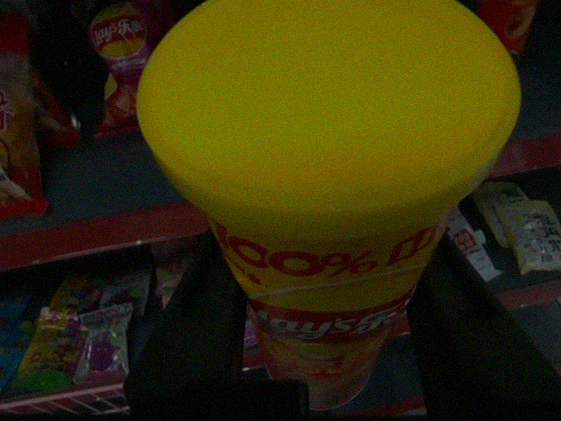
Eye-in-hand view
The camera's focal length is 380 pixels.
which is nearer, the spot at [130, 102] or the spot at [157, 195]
the spot at [157, 195]
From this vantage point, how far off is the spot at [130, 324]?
roughly 785 mm
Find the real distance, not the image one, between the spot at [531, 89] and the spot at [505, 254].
roughly 427 mm
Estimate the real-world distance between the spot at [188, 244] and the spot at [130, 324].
roughly 208 mm
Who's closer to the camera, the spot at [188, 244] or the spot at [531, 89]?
the spot at [531, 89]
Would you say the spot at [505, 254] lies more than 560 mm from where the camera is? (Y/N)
Y
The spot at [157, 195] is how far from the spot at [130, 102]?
roughly 158 mm
